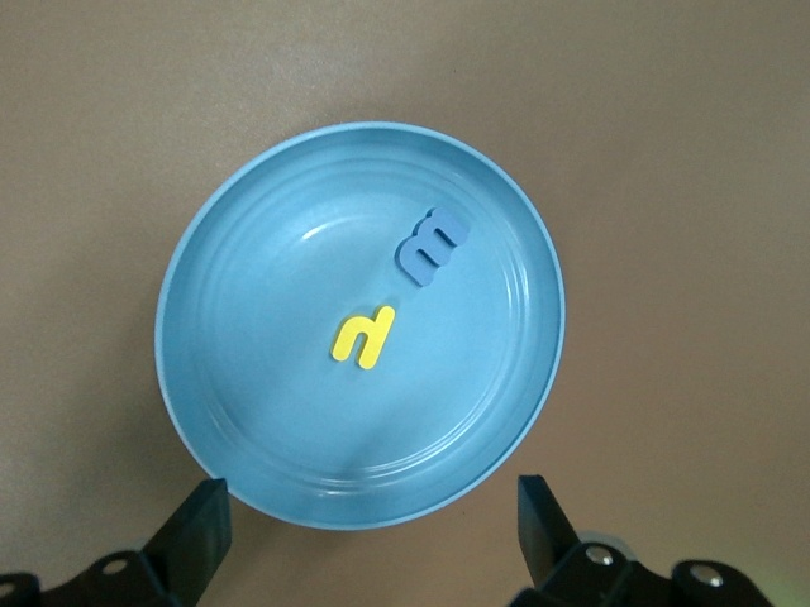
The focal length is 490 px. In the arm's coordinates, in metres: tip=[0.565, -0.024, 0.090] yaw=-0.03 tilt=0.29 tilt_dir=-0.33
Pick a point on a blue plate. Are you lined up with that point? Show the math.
Blue plate: pixel (361, 224)
Where the gripper would land: (335, 389)
Gap right in the image ≈ 0.017 m
Gap up in the image ≈ 0.083 m
Image right, in the arm's axes = (cos(yaw), sin(yaw)) = (cos(-0.03), sin(-0.03)) = (1.000, -0.030)
Image up, in the arm's axes = (-sin(yaw), cos(yaw)) = (0.030, 1.000)
Move = gap right × image right + gap up × image up = 0.017 × (1.000, -0.030) + 0.083 × (0.030, 1.000) = (0.019, 0.082) m
Goal = tip + move = (0.565, -0.024) + (0.019, 0.082) = (0.584, 0.058) m
Distance to move = √(0.019² + 0.082²) = 0.084 m
Lined up (within 0.02 m)? 0.084 ≥ 0.02, so no
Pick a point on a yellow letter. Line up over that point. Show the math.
Yellow letter: pixel (375, 329)
Where the gripper would land: (335, 389)
Gap right in the image ≈ 0.020 m
Gap up in the image ≈ 0.032 m
Image right, in the arm's axes = (cos(yaw), sin(yaw)) = (cos(-0.03), sin(-0.03)) = (1.000, -0.030)
Image up, in the arm's axes = (-sin(yaw), cos(yaw)) = (0.030, 1.000)
Move = gap right × image right + gap up × image up = 0.020 × (1.000, -0.030) + 0.032 × (0.030, 1.000) = (0.021, 0.031) m
Goal = tip + move = (0.565, -0.024) + (0.021, 0.031) = (0.586, 0.007) m
Distance to move = √(0.021² + 0.031²) = 0.037 m
Lined up before the move (within 0.02 m)? 0.037 ≥ 0.02, so no
